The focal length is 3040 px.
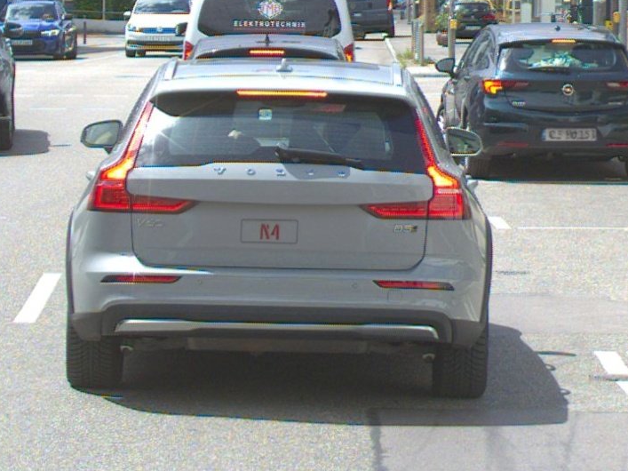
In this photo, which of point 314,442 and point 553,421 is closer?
point 314,442

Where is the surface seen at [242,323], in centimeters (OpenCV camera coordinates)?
(-30, 36, 1270)

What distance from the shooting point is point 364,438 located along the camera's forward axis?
484 inches

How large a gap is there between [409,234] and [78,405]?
1596 mm

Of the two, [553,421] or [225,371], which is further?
[225,371]

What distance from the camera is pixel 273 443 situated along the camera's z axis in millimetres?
12091

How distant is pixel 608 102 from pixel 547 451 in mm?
16270

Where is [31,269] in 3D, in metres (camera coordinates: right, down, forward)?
(-1.82, 0.22, 19.65)

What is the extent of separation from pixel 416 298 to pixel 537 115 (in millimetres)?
15754

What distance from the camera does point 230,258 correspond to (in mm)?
12682

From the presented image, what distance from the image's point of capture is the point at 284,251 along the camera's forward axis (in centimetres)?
1264

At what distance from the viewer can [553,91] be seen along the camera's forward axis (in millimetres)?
28307

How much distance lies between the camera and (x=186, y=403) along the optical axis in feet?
43.4

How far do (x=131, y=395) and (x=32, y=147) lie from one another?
62.8 feet

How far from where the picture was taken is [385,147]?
14.4 meters

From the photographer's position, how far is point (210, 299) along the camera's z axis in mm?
12619

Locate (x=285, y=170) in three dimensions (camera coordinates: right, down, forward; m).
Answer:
(-0.12, -0.27, 12.65)

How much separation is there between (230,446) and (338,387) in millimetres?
2347

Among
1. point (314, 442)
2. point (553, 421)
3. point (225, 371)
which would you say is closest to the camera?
point (314, 442)

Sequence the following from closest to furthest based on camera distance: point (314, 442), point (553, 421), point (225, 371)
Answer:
point (314, 442), point (553, 421), point (225, 371)

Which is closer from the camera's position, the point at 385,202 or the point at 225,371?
the point at 385,202

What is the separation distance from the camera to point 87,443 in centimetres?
1180

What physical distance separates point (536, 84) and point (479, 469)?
17133 millimetres
